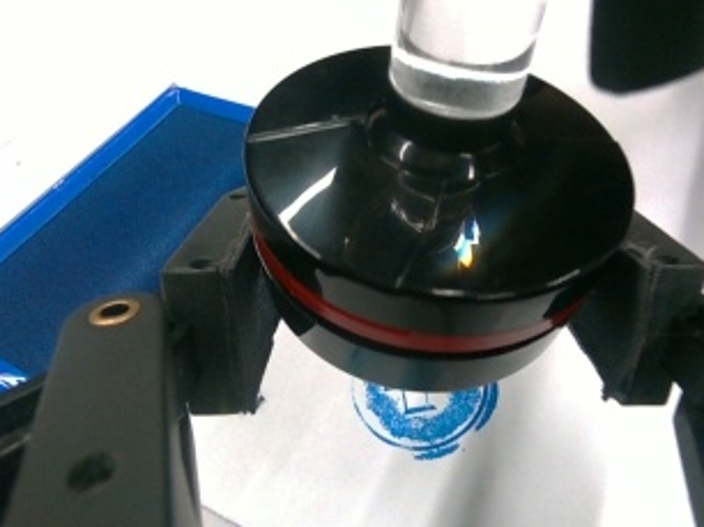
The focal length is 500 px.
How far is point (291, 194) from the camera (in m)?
0.062
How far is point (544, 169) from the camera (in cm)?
7.1
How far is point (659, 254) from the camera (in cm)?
7.2
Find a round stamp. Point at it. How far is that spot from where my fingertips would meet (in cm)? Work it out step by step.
Where the fingertips would meet: at (411, 229), depth ≈ 10.8 cm
Round stamp: at (419, 422), depth ≈ 14.0 cm
Ahead = object depth - fingertip depth = 14.0 - 10.8 = 3.2 cm
Right of the fingertips ≈ 0.4 cm
Down from the fingertips ≈ 5.3 cm
Distance = √(ahead² + right² + down²) = √(3.2² + 0.4² + 5.3²) = 6.2 cm
